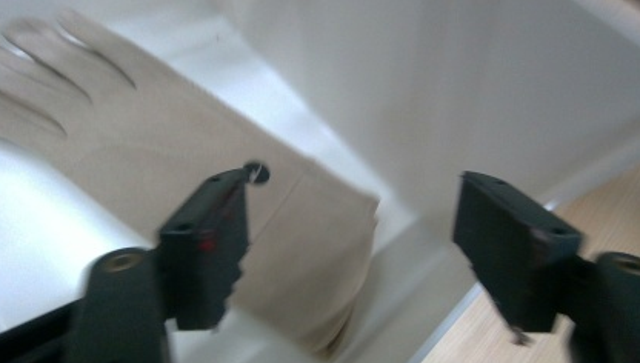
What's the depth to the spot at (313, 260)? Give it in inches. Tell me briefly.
Around 7.5 inches.

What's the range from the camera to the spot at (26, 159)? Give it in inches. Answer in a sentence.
The depth is 7.4 inches.

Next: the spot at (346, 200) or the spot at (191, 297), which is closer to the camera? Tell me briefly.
the spot at (191, 297)

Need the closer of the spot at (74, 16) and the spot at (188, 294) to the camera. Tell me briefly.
The spot at (188, 294).

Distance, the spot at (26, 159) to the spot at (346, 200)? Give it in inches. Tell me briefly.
Around 7.3 inches, point to point.

